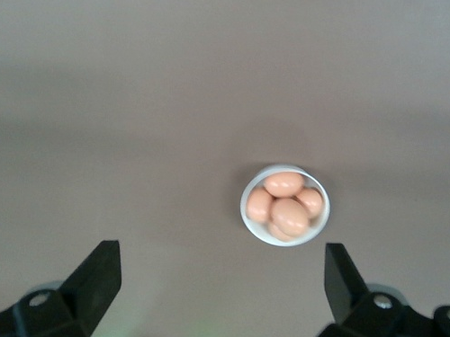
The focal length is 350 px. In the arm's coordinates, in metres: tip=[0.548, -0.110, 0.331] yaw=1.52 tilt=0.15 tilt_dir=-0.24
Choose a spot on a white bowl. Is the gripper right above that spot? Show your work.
White bowl: at (257, 229)
Going straight down, the gripper lands at: (245, 104)
Gap right in the image ≈ 0.017 m
Gap up in the image ≈ -0.172 m
Image right, in the arm's axes = (cos(yaw), sin(yaw)) = (cos(1.52), sin(1.52)) = (0.051, 0.999)
Image up, in the arm's axes = (-sin(yaw), cos(yaw)) = (-0.999, 0.051)
Move = gap right · image right + gap up · image up = 0.017 · (0.051, 0.999) + (-0.172) · (-0.999, 0.051) = (0.173, 0.008) m
Target = tip + move = (0.548, -0.110) + (0.173, 0.008) = (0.721, -0.102) m
Distance to move = √(0.173² + 0.008²) = 0.173 m
Lined up (within 0.02 m)? 0.173 ≥ 0.02, so no
